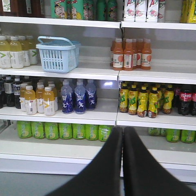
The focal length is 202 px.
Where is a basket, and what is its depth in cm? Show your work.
Pixel: (56, 56)
Opposite edges: (39, 53), (78, 56)
Size in the image = √((78 − 39)² + (56 − 53)²) = 39 px
Actual size ≈ 23.5 cm
Distance from the camera = focal length × actual size / size in the image = 202 × 23.5 / 39 = 121.7 cm
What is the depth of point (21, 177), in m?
1.339
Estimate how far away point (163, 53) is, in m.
1.481
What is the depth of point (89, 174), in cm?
7.0
